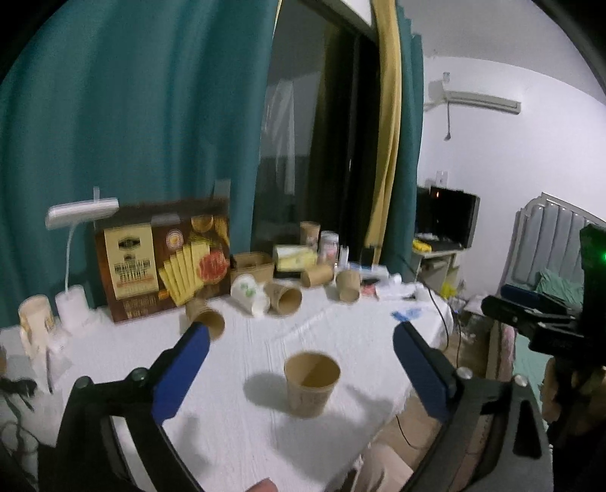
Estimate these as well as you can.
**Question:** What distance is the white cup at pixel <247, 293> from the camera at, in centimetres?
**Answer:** 51.8 centimetres

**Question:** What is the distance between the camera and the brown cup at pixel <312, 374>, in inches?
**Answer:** 12.1 inches

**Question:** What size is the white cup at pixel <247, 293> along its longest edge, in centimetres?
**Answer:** 10.8 centimetres

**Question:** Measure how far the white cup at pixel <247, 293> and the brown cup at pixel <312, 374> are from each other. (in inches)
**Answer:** 10.6 inches

